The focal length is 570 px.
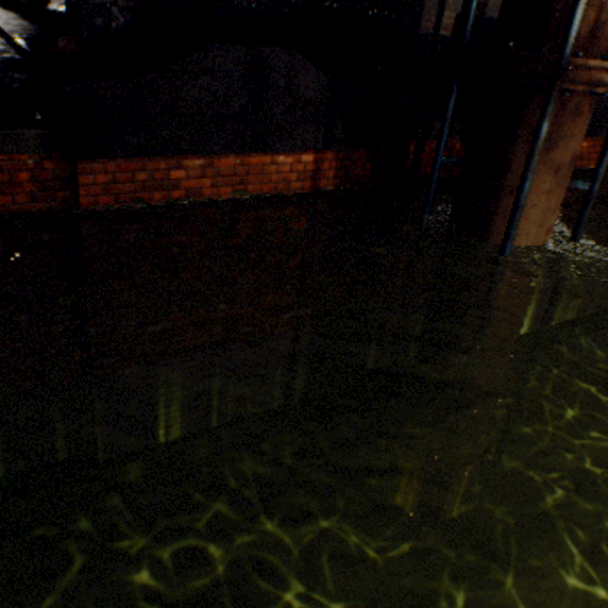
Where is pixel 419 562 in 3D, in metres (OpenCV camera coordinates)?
(1.37, 3.05, 6.87)

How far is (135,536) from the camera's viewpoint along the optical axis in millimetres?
6332

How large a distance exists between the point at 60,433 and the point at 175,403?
1272 mm

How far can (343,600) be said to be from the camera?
636 cm

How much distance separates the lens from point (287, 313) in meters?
6.98

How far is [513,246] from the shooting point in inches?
215

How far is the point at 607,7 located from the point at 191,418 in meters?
5.94

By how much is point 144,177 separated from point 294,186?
1.66 m

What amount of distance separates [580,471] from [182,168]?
7.20m

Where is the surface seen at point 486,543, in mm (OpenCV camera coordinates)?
(2324, 3020, 7356)

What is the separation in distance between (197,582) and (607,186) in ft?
28.1

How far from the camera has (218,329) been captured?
653cm

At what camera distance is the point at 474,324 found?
5928 mm

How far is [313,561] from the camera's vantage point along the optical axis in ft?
21.9

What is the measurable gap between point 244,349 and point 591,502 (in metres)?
5.44

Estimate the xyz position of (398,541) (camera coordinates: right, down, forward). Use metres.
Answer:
(1.15, 2.88, 7.06)

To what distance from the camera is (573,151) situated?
512 cm

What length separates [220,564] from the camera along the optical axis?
21.0 ft
